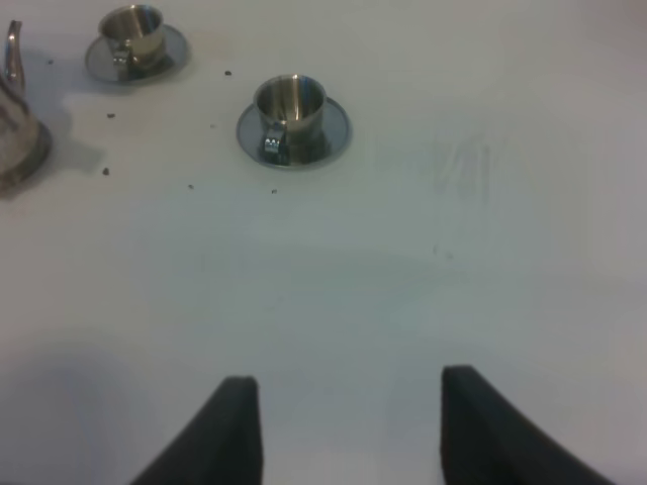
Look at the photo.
* **lens-to-spot at (166, 146) distance:** 540 mm
* **camera depth of the spot at (269, 421):** 386 mm
* **the spot at (403, 288) z-depth:** 449 mm
* **range delta the spot at (409, 90) minus the spot at (220, 308):** 153 mm
* **range to the spot at (607, 429):** 386 mm
